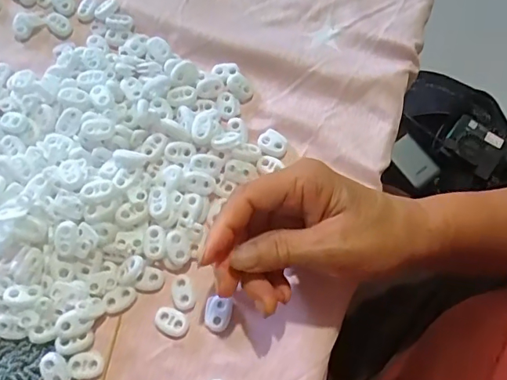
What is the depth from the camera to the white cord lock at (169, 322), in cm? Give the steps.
Edge pixels: (154, 323), (188, 323)
True size parallel to the image plane ≈ 2.2 cm
Apparent size = 188 − 154 = 34 px
Focal length ≈ 480 px
Distance from the camera = focal length × true size / apparent size = 480 × 2.2 / 34 = 31.1 cm
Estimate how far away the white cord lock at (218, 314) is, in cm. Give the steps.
Edge pixels: (216, 294), (216, 333)
True size parallel to the image plane ≈ 2.5 cm
Apparent size = 333 − 294 = 39 px
Distance from the camera = focal length × true size / apparent size = 480 × 2.5 / 39 = 30.8 cm
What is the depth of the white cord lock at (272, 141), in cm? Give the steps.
Edge pixels: (259, 136), (286, 151)
True size parallel to the image plane ≈ 2.3 cm
Apparent size = √((286 − 259)² + (151 − 136)²) = 31 px
Distance from the camera = focal length × true size / apparent size = 480 × 2.3 / 31 = 35.6 cm
